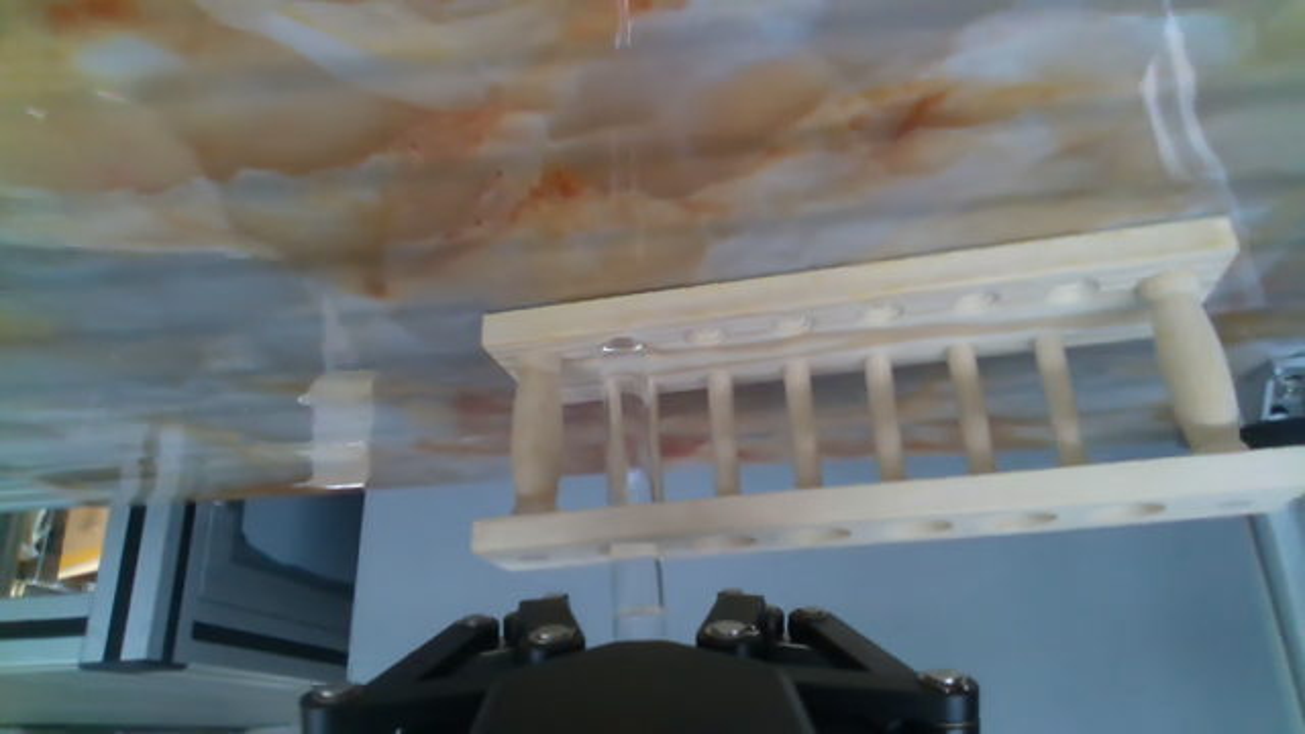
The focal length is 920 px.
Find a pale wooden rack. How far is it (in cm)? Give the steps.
Position in the image: (1040, 296)
Opposite edges: (512, 435), (1226, 366)
Span in pixels = √((1226 - 512)² + (435 - 366)²) = 717 px
Physical span ≈ 21.4 cm
Distance = focal length · physical span / span in pixels = 920 · 21.4 / 717 = 27.5 cm
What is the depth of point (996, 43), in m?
0.200
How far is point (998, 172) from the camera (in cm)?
24.5
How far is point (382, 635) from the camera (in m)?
0.628
